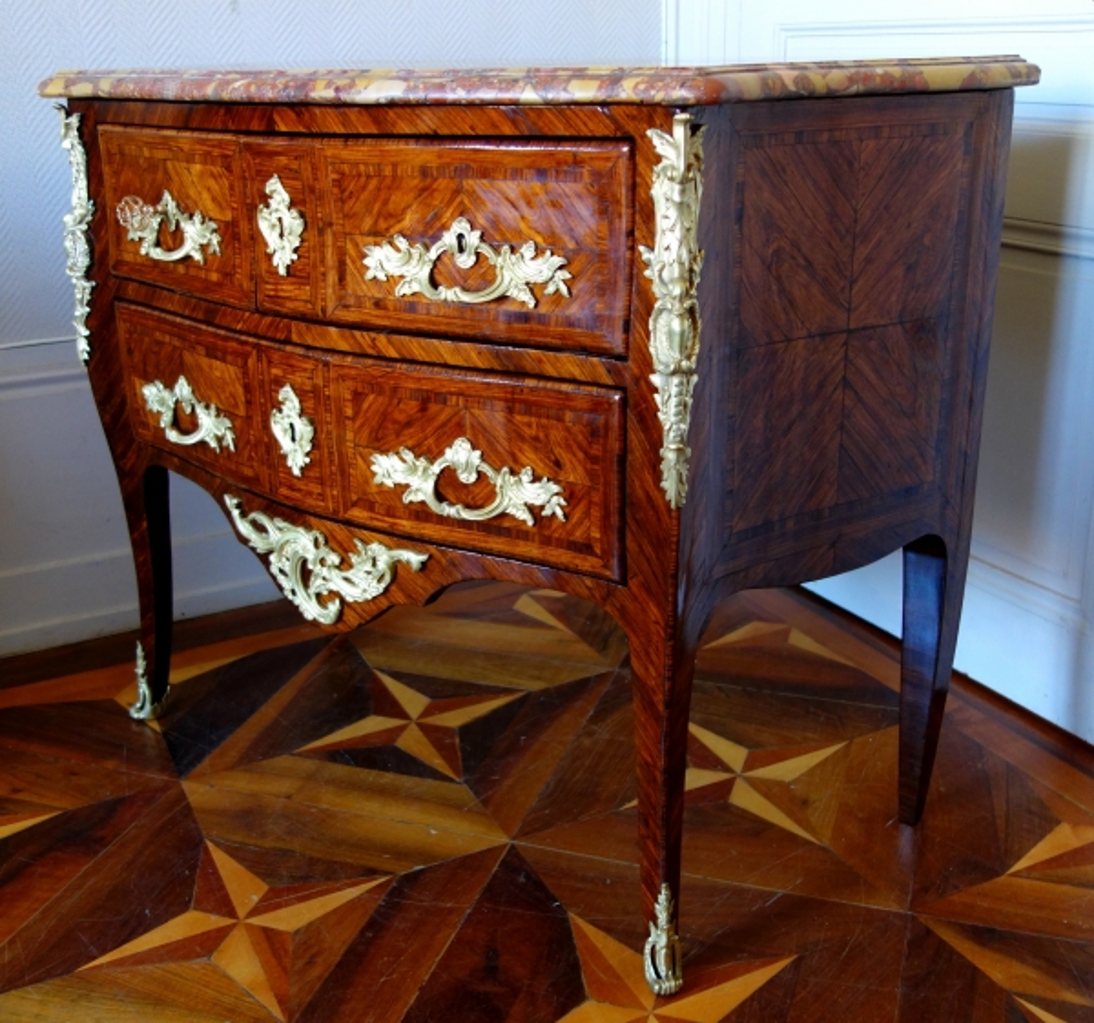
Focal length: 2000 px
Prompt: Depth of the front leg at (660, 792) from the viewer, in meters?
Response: 1.99 m

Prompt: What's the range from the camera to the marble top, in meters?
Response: 1.79 m

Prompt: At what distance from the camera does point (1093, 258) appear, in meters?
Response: 2.39 m

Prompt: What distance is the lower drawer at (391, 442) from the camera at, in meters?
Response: 2.04 m

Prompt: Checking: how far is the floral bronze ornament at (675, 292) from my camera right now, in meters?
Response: 1.78 m

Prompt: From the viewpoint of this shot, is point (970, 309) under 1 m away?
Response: nope

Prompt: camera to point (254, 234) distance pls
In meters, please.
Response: 2.09 m

